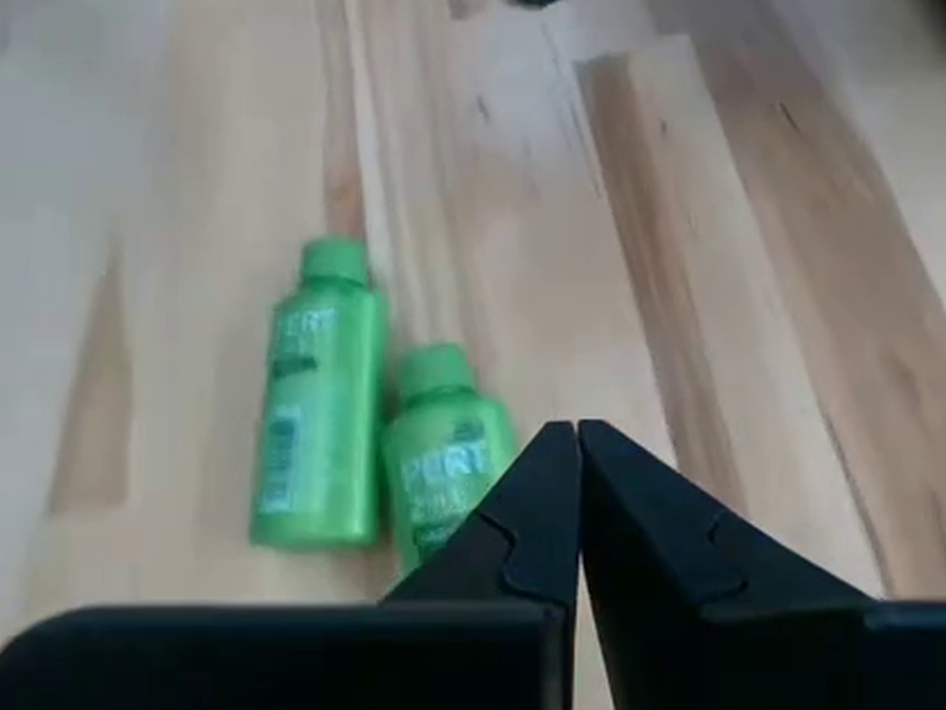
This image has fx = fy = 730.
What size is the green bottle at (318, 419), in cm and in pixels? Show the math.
True span ~ 9.8 cm
Endpoints: (313, 549), (327, 239)
Span in pixels = sqrt((327 - 313)**2 + (549 - 239)**2) = 310 px
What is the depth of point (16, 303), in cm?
28.9
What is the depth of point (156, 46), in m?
0.333
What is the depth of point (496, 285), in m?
0.248
